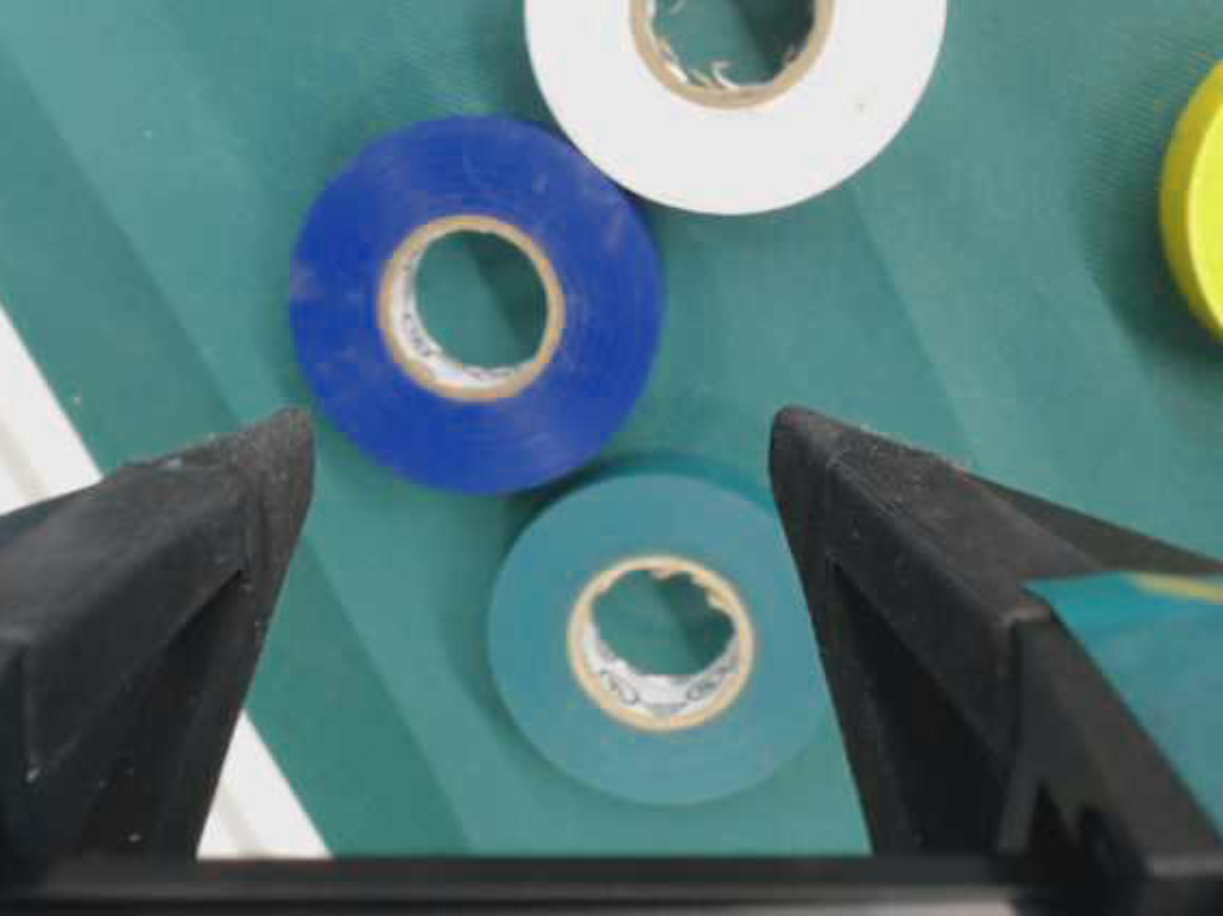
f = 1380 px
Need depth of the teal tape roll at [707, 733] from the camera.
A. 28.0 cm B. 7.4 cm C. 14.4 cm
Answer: A
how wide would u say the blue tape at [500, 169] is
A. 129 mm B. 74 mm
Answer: B
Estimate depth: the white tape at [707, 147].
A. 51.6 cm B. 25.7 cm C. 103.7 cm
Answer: B
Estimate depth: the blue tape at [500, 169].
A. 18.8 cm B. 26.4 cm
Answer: B
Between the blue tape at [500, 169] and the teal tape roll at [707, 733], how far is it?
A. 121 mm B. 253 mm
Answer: A
